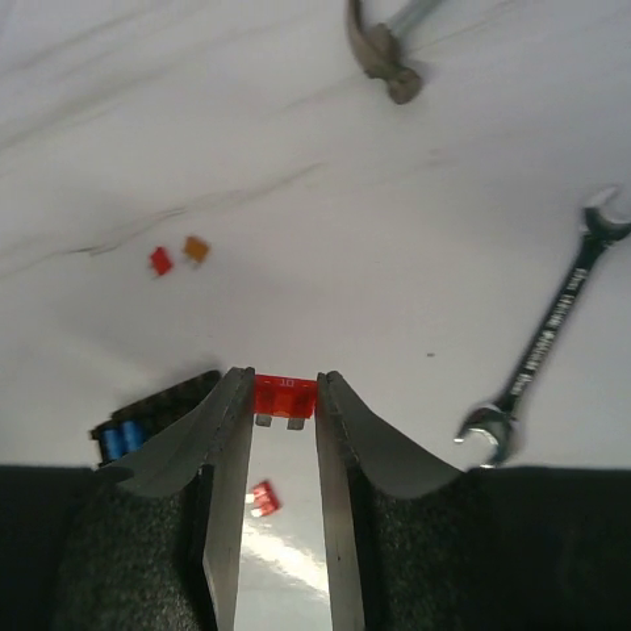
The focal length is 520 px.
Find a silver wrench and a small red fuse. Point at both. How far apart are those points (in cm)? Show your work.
Silver wrench: at (493, 420), depth ≈ 27.2 cm
Small red fuse: at (161, 262), depth ≈ 37.3 cm
Gap across the image ≈ 22.2 cm
Depth gap = 37.3 - 27.2 = 10.1 cm
Distance = √(gap across the image² + depth gap²) = √(22.2² + 10.1²) = 24.4 cm
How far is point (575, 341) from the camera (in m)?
0.26
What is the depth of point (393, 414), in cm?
29.7
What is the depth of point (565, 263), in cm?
26.7
